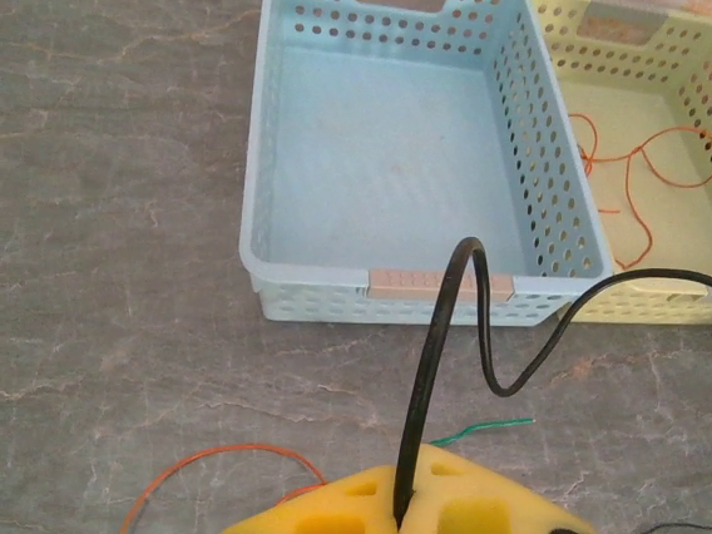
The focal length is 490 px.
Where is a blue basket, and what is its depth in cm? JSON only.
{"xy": [410, 132], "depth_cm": 41.6}
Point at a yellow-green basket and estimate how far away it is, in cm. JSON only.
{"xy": [644, 72], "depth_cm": 49.1}
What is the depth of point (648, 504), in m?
0.315
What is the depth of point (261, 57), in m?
0.308
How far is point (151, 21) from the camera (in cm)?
41.9
